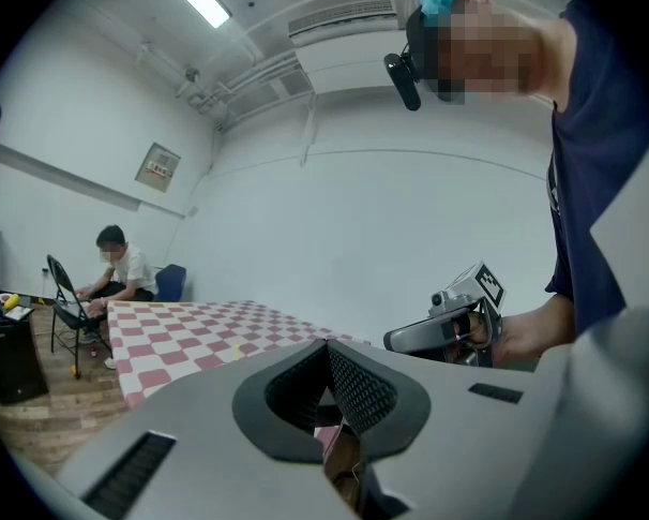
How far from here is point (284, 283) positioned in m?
1.217

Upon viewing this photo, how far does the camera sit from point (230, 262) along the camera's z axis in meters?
1.472

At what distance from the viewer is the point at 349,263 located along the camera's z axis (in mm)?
1062

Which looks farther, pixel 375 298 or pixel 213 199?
pixel 213 199

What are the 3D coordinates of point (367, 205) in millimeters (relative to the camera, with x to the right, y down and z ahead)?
(303, -382, 1073)

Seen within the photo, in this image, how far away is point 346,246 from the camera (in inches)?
42.78

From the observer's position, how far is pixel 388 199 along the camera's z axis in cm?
102.7

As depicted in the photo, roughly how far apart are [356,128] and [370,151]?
35.5 centimetres

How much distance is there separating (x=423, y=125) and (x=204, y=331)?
6.623 feet

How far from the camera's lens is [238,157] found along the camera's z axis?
5.776 feet

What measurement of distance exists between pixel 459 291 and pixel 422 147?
1337 millimetres

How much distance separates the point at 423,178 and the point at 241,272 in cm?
167.5

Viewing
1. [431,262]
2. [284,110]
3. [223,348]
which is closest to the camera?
[223,348]

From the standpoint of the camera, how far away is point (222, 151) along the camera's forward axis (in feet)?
6.499

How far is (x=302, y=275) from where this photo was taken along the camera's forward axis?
1171 mm

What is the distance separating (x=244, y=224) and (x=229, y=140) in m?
1.731

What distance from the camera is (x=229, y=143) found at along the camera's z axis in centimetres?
194.6

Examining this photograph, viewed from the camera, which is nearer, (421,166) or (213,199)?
(421,166)

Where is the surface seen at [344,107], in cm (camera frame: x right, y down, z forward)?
(20.6, -159.6, 131.0)

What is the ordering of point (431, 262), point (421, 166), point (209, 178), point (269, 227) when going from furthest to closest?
point (209, 178) → point (269, 227) → point (421, 166) → point (431, 262)

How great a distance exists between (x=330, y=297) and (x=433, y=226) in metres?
0.818

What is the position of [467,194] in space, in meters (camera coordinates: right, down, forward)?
(0.968, -0.442, 0.836)

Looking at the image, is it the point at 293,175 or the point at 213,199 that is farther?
the point at 213,199
